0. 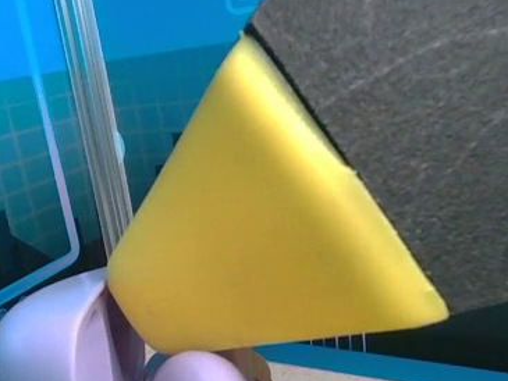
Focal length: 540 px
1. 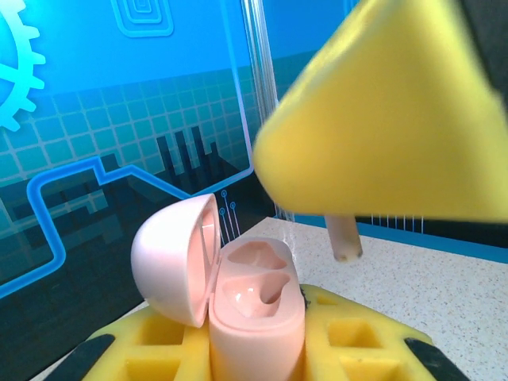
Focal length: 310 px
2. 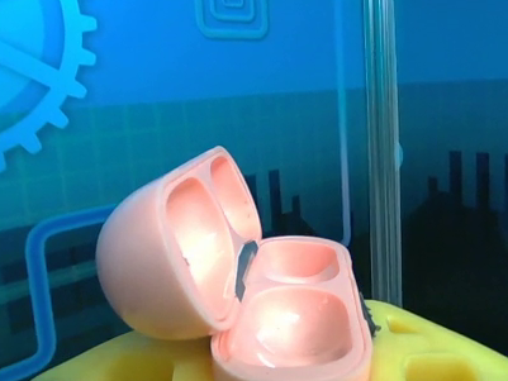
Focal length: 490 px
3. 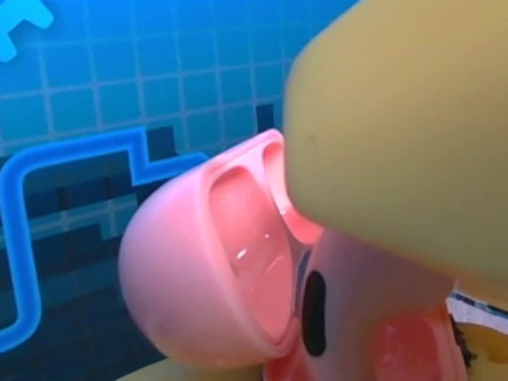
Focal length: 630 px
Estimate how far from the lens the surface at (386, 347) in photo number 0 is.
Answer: ~70.8 centimeters
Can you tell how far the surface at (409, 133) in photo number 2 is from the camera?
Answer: ~78.8 centimeters
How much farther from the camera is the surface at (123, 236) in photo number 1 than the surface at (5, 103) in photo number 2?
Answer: 9.3 centimeters
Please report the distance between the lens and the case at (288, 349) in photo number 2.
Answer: ~6.8 centimeters
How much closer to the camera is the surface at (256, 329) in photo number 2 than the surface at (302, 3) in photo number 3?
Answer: 54.7 centimeters
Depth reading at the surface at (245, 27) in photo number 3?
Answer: ~58.5 centimeters
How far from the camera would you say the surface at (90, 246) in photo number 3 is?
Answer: ~55.1 centimeters
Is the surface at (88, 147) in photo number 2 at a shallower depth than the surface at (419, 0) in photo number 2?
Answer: yep
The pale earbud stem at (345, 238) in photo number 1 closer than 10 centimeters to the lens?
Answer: yep
